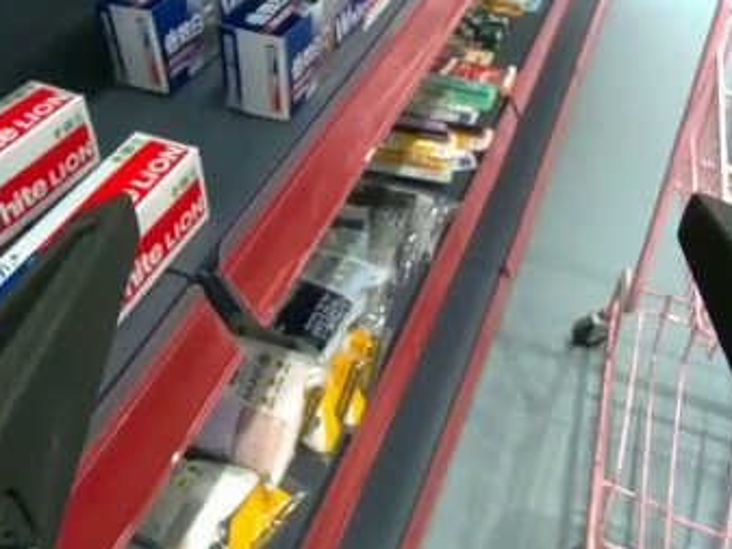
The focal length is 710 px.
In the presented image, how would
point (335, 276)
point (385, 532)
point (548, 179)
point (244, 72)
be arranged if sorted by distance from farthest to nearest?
point (548, 179), point (385, 532), point (335, 276), point (244, 72)

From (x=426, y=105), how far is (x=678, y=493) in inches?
30.88

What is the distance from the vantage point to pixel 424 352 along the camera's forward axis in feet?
4.20

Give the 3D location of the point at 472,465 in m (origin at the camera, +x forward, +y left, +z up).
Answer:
(1.277, -0.189, -0.335)

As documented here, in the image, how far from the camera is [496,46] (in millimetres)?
1277

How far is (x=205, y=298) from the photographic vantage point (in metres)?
0.33

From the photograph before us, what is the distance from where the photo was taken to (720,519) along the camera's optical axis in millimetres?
1218

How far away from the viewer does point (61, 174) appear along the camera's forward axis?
1.220ft

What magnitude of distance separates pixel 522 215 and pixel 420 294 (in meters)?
0.69

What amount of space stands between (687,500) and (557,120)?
34.69 inches

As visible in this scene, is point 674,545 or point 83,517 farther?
point 674,545

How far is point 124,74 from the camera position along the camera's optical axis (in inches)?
17.58

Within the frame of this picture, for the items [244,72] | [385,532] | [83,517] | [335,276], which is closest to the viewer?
[83,517]

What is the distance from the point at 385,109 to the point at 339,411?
37.2 cm

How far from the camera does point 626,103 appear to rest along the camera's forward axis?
2032 mm

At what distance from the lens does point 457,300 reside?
1.35m

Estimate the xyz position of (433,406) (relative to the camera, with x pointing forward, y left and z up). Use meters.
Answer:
(1.213, -0.114, -0.221)

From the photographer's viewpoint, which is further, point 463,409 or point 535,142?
point 535,142

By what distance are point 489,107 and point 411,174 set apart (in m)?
0.23

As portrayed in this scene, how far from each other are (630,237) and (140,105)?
144.9 centimetres

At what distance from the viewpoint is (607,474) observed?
1.26 meters

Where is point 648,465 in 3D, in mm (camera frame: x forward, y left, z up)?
(1266, -493, -333)

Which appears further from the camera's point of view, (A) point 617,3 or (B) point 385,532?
(A) point 617,3
